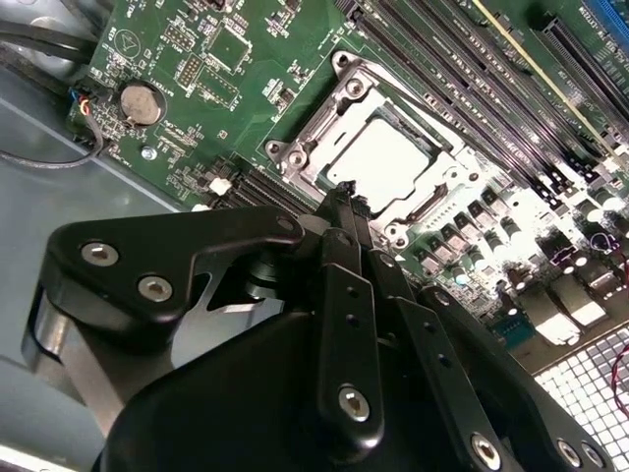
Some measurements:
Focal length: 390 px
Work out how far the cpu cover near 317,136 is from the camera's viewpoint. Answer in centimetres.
19.8

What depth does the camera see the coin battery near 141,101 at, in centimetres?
19.2

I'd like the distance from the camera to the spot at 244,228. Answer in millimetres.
101

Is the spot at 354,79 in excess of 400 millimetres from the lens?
no

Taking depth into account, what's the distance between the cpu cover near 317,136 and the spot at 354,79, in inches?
1.3

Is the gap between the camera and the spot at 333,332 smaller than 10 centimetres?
yes

